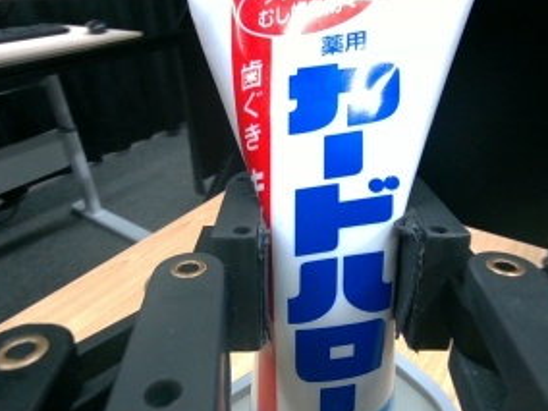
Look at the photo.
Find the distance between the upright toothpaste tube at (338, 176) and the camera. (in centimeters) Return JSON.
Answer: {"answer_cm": 8.5}
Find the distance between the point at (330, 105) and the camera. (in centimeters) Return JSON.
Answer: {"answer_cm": 8.1}
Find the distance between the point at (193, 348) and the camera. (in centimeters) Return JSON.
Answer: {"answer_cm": 5.6}
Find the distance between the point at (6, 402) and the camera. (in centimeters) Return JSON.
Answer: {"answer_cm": 5.2}
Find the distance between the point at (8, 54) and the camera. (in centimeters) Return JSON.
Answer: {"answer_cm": 104.4}
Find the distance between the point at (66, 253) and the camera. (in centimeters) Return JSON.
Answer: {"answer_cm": 160.8}
